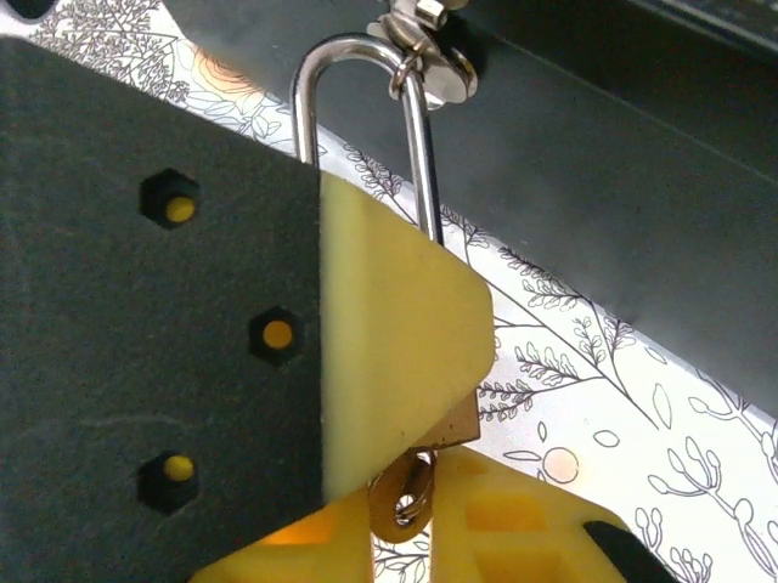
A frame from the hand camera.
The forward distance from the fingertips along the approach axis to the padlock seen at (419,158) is 2 cm.
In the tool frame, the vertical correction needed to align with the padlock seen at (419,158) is 6 cm up.
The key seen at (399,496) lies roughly 1 cm from the fingertips.
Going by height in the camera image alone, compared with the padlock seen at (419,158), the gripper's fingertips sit lower.
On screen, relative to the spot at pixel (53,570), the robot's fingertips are higher.
